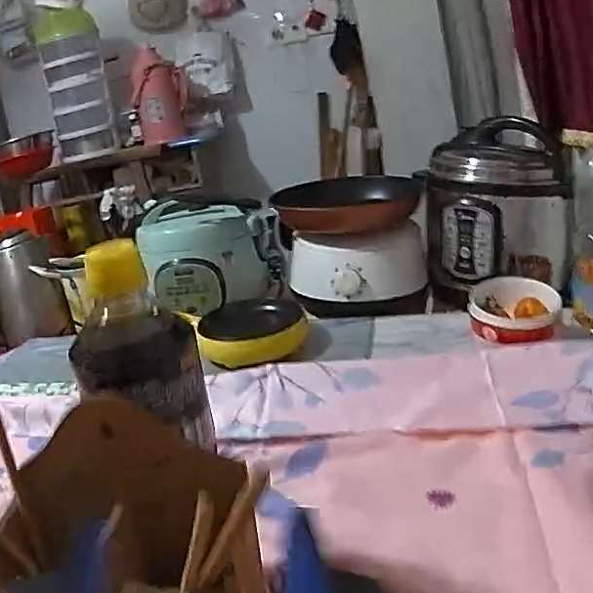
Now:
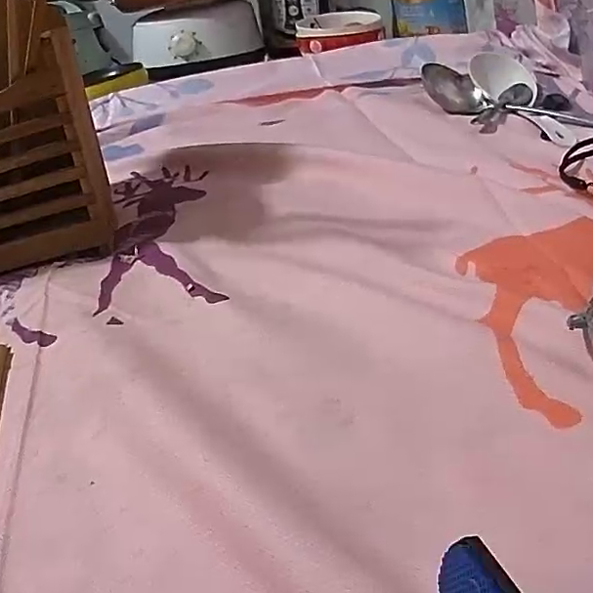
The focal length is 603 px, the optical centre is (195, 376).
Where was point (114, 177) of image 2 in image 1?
[270, 557]
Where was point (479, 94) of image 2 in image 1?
out of view
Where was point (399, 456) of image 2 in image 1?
out of view
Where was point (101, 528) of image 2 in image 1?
out of view
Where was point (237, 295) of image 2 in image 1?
out of view
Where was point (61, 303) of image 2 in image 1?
out of view
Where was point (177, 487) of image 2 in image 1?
out of view
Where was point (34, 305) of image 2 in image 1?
out of view
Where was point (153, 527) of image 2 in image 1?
out of view
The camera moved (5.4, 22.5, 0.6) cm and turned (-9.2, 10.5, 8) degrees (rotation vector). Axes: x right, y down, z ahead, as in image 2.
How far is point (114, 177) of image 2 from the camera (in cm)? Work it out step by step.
Same point in image 1: (270, 557)
Lens distortion: too large to triangulate
Estimated depth ≈ 45.5 cm
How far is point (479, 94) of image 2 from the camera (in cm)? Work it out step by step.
Same point in image 1: out of view, so can't triangulate
Estimated depth ≈ 45.2 cm
